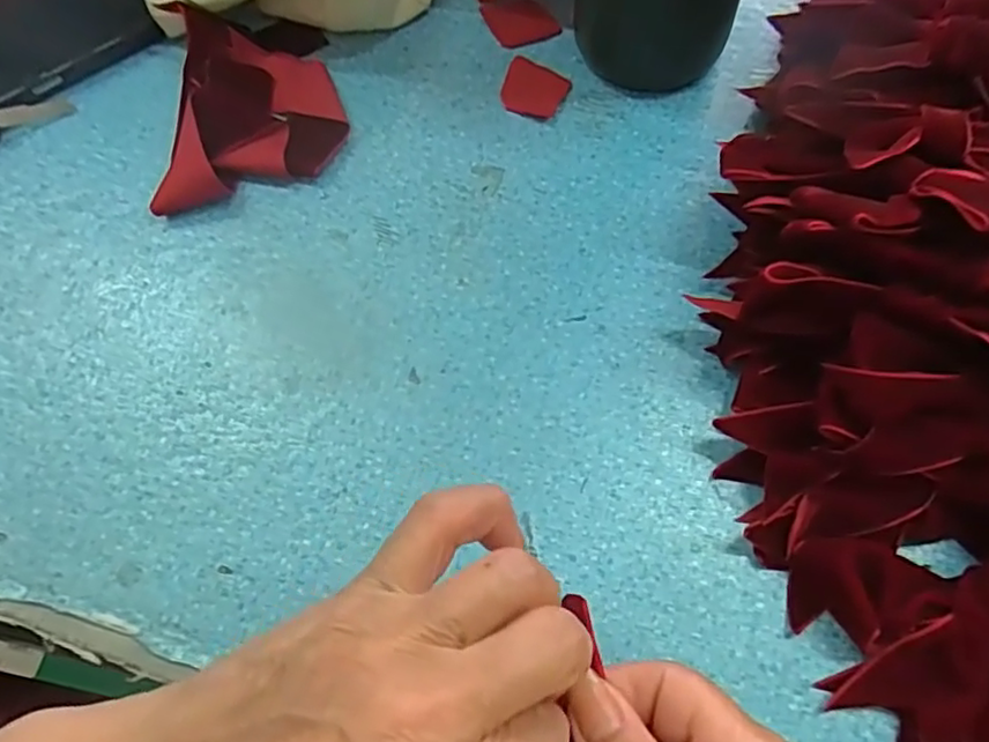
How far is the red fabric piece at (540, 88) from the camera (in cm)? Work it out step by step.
Edge pixels: (507, 68), (566, 97)
True size ~ 3.5 cm
Size in the image = sqrt((566 - 507)**2 + (97 - 68)**2) = 66 px
Focal length ~ 700 px
Distance = focal length * true size / size in the image = 700 * 3.5 / 66 = 37.1 cm
